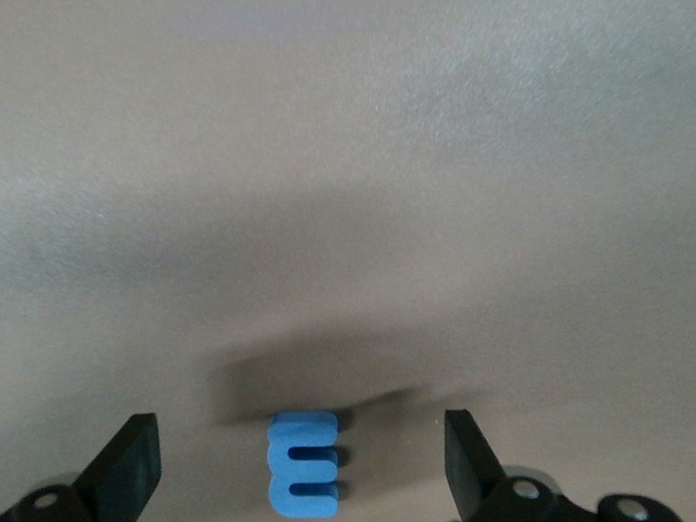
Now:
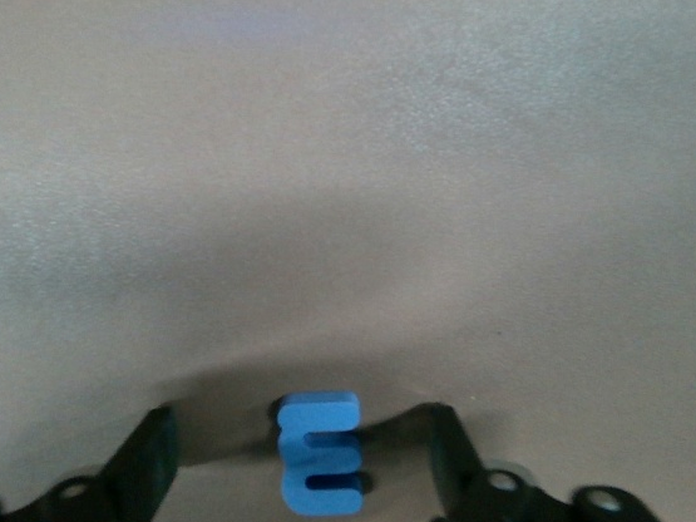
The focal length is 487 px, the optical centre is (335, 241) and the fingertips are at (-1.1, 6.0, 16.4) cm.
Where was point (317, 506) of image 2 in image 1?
[299, 509]
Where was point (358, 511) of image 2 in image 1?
[333, 514]
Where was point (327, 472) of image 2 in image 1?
[309, 481]
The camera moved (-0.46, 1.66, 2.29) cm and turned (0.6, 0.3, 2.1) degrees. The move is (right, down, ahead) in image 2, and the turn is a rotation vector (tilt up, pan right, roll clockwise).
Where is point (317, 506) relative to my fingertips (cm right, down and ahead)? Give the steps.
Match in image 1: (299, 509)
Lens distortion: small
Corrected for the turn = (299, 509) rotated by (-0.6, -0.3, -2.1) degrees = (306, 517)
Disparity in x = 306 - 317 = -11 px
Pixels from centre = 306 - 335 = -29 px
Depth = (focal length * move right - pixels from centre * move ahead) / disparity = (487 * (-0.46) - (-29) * 2.29) / (-11) = (-224.02 - (-66.41)) / (-11) = -157.61 / (-11) = 14.3 cm
Right of the camera = (x - centre x) * depth / focal length = (317 - 335) * 14.3 / 487 = -0.5 cm
Down from the camera = (y - centre y) * depth / focal length = (506 - 241) * 14.3 / 487 = 7.8 cm
Offset = (right, down, depth) - fingertips = (-0.5, 7.8, 14.3) - (-1.1, 6.0, 16.4) = (0.6, 1.8, -2.1) cm
Between the fingers? maybe
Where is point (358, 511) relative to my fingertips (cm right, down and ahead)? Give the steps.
Match in image 1: (333, 514)
Lens distortion: small
Corrected for the turn = (333, 514) rotated by (-0.6, -0.3, -2.1) degrees = (341, 521)
Disparity in x = 341 - 358 = -17 px
Pixels from centre = 341 - 335 = 6 px
Depth = (focal length * move right - pixels from centre * move ahead) / disparity = (487 * (-0.46) - 6 * 2.29) / (-17) = (-224.02 - 13.74) / (-17) = -237.76 / (-17) = 14.0 cm
Right of the camera = (x - centre x) * depth / focal length = (358 - 335) * 14.0 / 487 = 0.7 cm
Down from the camera = (y - centre y) * depth / focal length = (511 - 241) * 14.0 / 487 = 7.8 cm
Offset = (right, down, depth) - fingertips = (0.7, 7.8, 14.0) - (-1.1, 6.0, 16.4) = (1.8, 1.8, -2.4) cm
Between the fingers? maybe
